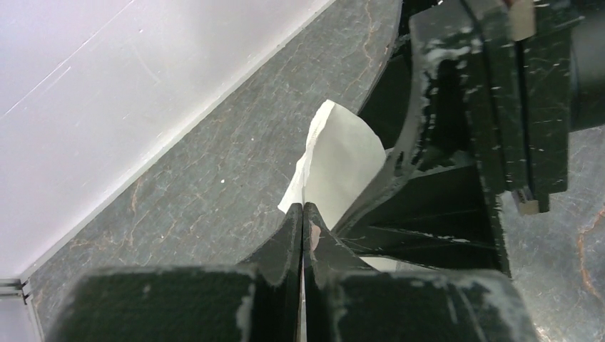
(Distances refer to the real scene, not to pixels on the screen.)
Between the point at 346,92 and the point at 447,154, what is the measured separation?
1.655 feet

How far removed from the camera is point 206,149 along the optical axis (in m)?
0.62

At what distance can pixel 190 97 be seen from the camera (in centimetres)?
62.5

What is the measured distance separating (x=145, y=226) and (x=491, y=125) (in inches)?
25.65

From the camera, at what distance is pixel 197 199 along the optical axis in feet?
1.93

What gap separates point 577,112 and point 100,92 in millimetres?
611

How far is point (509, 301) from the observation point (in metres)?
0.03

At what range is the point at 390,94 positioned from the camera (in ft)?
0.57

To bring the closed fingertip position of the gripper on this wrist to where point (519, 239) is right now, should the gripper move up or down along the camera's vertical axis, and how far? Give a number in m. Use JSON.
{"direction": "down", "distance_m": 0.074}

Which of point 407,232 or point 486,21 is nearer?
point 486,21

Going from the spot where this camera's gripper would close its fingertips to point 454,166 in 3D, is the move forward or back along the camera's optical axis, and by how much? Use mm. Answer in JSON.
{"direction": "back", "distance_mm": 59}

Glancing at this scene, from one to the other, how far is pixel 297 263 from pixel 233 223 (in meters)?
0.49

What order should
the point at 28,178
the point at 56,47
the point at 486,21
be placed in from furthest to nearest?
the point at 28,178
the point at 56,47
the point at 486,21

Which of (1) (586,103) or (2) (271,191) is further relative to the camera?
(2) (271,191)

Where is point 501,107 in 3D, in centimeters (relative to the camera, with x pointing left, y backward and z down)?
(-4.6, -7.3, -1.5)

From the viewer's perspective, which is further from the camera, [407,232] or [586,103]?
[407,232]

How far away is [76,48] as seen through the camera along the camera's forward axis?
1.481 feet

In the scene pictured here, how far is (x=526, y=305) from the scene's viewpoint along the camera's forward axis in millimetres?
396

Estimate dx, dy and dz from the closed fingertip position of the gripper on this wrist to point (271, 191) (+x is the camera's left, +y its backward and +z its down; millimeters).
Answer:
(62, -401, 16)

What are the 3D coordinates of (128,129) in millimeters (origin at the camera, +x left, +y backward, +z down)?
(345, -589, -82)

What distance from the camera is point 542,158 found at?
0.324ft

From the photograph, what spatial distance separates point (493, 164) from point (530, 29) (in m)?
0.03

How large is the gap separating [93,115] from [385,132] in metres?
0.55

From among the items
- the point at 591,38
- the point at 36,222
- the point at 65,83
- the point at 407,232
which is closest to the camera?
the point at 591,38

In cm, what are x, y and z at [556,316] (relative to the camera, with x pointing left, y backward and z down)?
(-31.3, -38.4, 18.2)

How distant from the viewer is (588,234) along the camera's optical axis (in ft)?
1.31

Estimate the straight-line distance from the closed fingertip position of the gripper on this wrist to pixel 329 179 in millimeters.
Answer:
20
